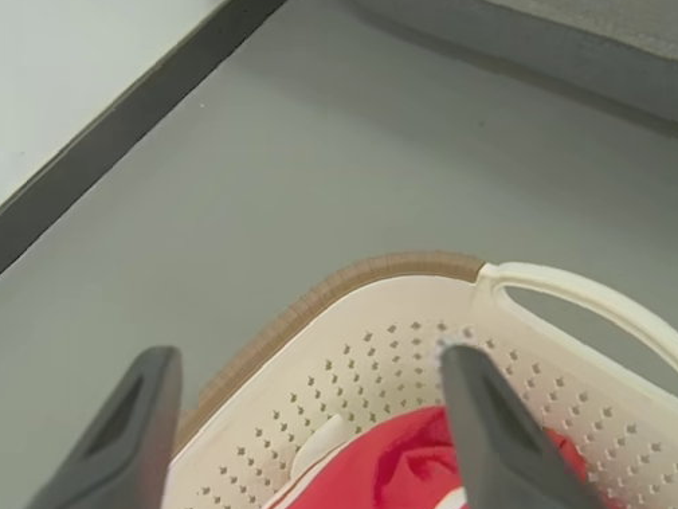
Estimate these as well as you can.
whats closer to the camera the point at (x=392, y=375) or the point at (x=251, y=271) The point at (x=392, y=375).
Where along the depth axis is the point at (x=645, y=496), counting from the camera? 28.7 cm.
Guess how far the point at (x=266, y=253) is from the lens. 51.4 cm.
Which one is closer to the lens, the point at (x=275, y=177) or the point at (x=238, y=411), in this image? The point at (x=238, y=411).
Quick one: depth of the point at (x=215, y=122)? 60.0 cm.
